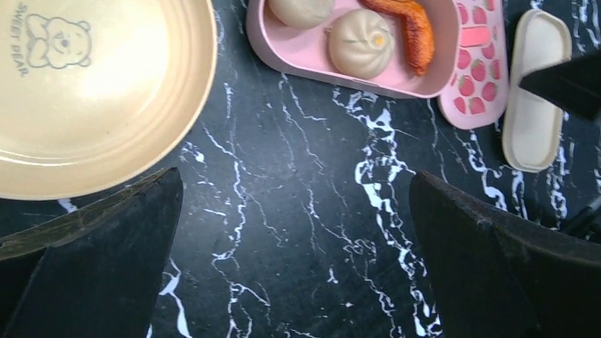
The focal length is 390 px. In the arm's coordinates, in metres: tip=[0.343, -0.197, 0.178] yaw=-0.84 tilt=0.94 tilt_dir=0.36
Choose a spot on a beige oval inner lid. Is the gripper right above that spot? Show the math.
Beige oval inner lid: at (72, 67)
Where the gripper would land: (202, 148)
Error right in the picture: about -0.086 m
Error up in the picture: about 0.055 m
Picture right, in the arm's axes = (cos(yaw), sin(yaw)) = (cos(-0.84), sin(-0.84)) = (0.667, -0.745)
Picture up, in the arm's axes = (-sin(yaw), cos(yaw)) = (0.745, 0.667)
Move = error right * picture right + error up * picture up = -0.086 * (0.667, -0.745) + 0.055 * (0.745, 0.667) = (-0.016, 0.101) m
Target = tip + move = (0.343, -0.197) + (-0.016, 0.101) = (0.327, -0.096) m
Distance to move = sqrt((-0.016)^2 + 0.101^2) = 0.102 m
Lined up (within 0.02 m)? 0.102 >= 0.02, so no
